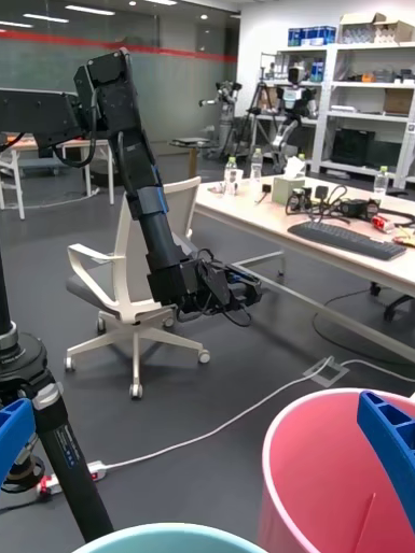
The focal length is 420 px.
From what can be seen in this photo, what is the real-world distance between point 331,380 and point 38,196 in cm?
428.1

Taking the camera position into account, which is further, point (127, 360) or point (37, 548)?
point (127, 360)

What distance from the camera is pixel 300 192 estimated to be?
6.758 ft

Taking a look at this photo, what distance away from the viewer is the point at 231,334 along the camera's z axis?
8.066ft

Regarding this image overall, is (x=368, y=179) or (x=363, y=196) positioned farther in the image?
(x=368, y=179)

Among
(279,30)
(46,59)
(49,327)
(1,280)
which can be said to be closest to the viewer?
(1,280)

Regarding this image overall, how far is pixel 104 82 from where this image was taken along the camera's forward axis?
16.92 inches

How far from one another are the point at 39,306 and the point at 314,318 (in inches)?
68.54

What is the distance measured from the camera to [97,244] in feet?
12.117

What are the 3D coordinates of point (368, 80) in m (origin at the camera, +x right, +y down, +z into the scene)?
(2.440, -2.989, 6.514)

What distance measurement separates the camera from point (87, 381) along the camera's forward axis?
200.6cm

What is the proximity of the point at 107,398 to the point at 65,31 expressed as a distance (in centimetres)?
660.9

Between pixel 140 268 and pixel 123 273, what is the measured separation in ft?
0.275

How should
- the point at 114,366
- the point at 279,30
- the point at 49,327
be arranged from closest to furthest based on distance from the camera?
the point at 114,366 < the point at 49,327 < the point at 279,30

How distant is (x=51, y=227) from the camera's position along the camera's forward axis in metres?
4.114

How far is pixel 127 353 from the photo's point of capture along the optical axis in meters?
2.226

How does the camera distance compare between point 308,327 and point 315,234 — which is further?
point 308,327

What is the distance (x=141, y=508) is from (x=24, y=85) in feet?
22.256

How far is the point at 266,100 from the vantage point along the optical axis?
6.749m

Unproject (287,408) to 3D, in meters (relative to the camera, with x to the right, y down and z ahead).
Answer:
(0.058, 0.096, 0.306)

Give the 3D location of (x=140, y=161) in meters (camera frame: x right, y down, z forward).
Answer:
(-0.070, -0.120, 0.444)

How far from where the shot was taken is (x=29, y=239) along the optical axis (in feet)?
12.482

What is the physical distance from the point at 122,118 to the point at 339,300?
2713 millimetres
